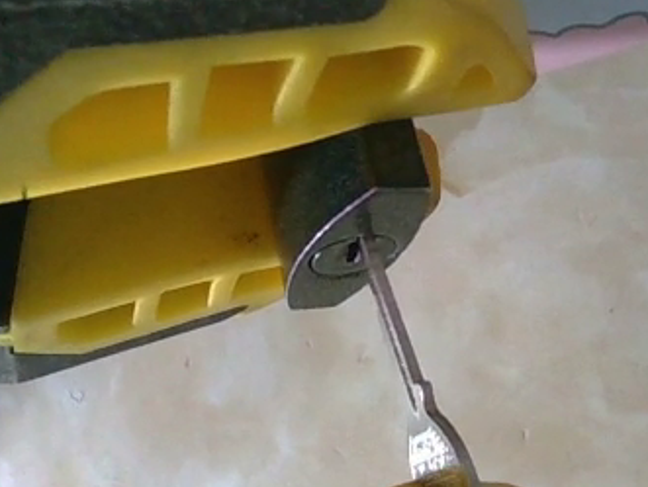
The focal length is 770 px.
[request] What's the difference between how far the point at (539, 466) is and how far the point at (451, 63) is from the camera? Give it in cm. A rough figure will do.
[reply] Approx. 6 centimetres.
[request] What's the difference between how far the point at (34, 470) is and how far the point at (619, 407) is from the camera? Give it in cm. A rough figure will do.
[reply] Approx. 11 centimetres.
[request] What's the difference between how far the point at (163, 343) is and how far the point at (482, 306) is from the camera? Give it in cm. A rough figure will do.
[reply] Approx. 6 centimetres.
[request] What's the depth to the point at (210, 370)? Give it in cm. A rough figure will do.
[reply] Approx. 20 centimetres.
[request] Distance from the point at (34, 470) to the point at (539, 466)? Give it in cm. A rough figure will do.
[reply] Approx. 16 centimetres.
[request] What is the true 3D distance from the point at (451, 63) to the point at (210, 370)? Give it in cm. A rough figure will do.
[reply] Approx. 14 centimetres.
